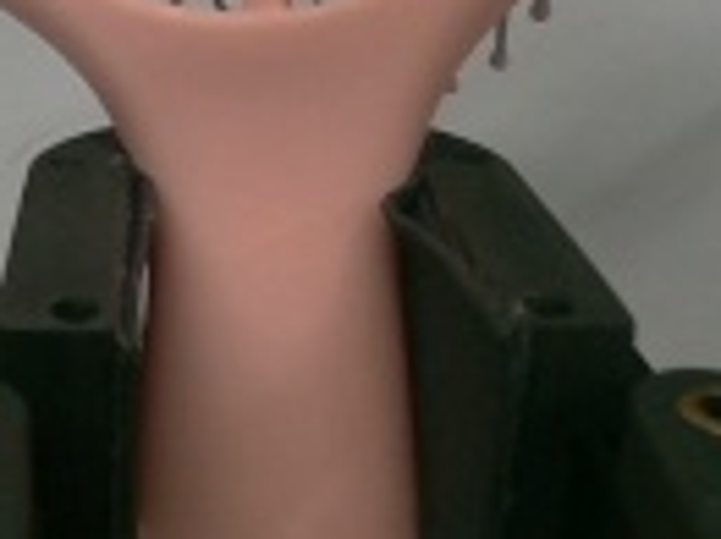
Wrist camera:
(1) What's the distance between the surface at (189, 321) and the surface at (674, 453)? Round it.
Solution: Around 3 cm.
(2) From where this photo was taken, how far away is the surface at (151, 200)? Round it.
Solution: Depth: 8 cm.
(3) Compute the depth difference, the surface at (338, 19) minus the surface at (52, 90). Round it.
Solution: Approximately -14 cm.
